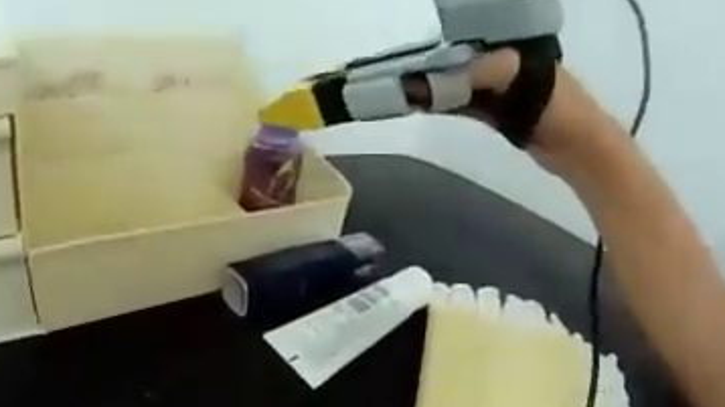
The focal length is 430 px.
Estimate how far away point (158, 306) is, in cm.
24.7
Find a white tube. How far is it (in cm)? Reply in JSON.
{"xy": [320, 343], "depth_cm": 23.5}
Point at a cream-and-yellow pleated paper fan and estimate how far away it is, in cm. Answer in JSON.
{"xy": [505, 371], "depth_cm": 22.2}
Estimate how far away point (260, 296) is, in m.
0.245
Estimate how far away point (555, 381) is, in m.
0.214
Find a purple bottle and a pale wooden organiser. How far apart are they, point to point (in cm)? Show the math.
Purple bottle: at (270, 165), depth: about 28.4 cm
Pale wooden organiser: at (37, 185), depth: about 23.8 cm
Difference across the image: about 15.1 cm
Depth difference = 28.4 - 23.8 = 4.6 cm
Straight-line distance = sqrt(difference across the image^2 + depth difference^2) = sqrt(15.1^2 + 4.6^2) = 15.8 cm
